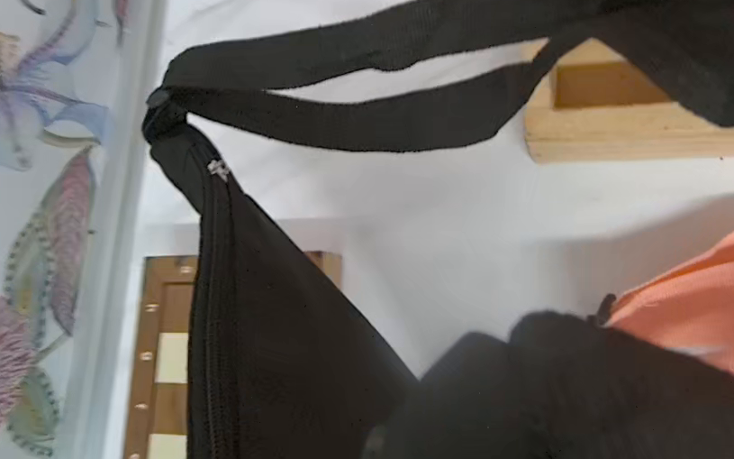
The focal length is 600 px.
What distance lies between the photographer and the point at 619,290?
0.320 meters

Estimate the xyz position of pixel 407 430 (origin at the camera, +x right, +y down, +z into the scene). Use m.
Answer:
(0.006, 0.025, 0.088)

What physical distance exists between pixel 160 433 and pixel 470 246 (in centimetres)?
19.9

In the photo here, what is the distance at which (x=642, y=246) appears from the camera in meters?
0.317

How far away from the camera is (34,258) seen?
0.475 metres

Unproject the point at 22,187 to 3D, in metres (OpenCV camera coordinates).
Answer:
(-0.244, -0.033, 0.462)

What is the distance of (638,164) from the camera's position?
1.053 feet

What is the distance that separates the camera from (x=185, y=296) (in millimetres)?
381

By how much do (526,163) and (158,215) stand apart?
24.9 cm

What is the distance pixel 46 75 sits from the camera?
47.0cm

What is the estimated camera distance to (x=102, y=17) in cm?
51.3

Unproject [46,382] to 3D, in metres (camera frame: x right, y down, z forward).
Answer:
(-0.231, 0.099, 0.494)

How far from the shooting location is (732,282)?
27.5cm

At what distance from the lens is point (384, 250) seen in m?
0.372
